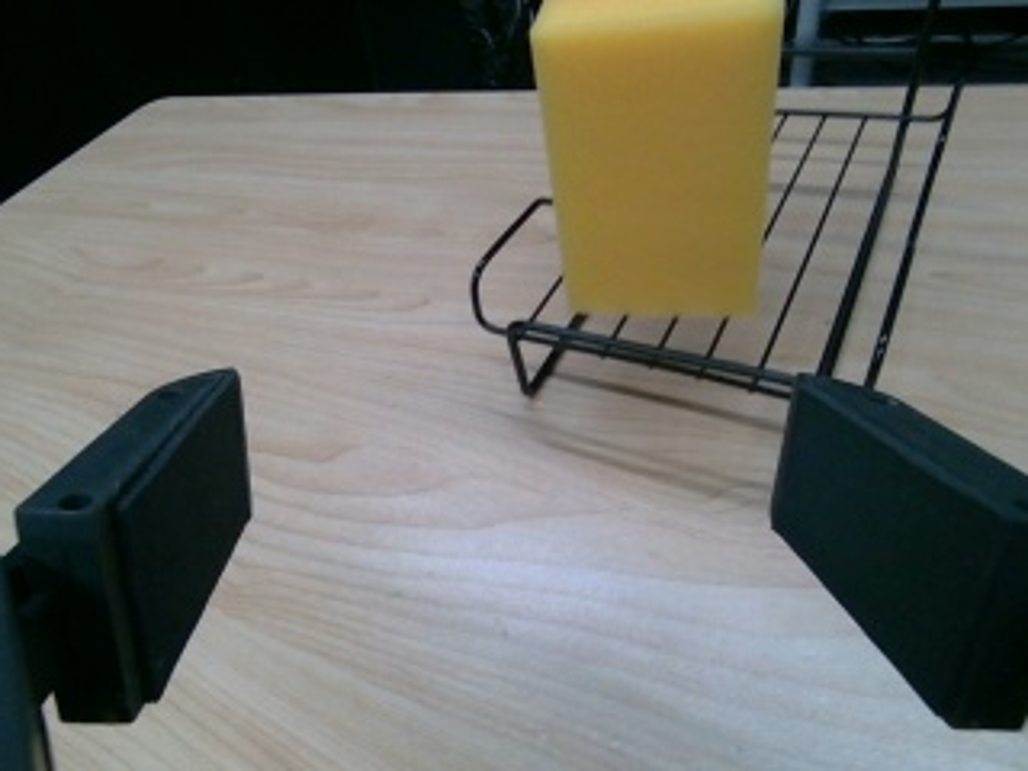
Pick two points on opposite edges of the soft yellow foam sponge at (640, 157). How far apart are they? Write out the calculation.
Actual size ~ 6.6 cm
Endpoints: (550, 157), (769, 157)
Size in pixels = 769 - 550 = 219 px
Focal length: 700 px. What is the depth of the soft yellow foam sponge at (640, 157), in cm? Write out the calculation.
Depth = focal length * actual size / size in pixels = 700 * 6.6 / 219 = 21.1 cm
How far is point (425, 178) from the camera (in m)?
0.457
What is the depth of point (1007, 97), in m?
0.372
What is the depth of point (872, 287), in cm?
29.9
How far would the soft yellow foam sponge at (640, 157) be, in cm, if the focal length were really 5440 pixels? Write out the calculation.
Depth = focal length * actual size / size in pixels = 5440 * 6.6 / 219 = 163.9 cm
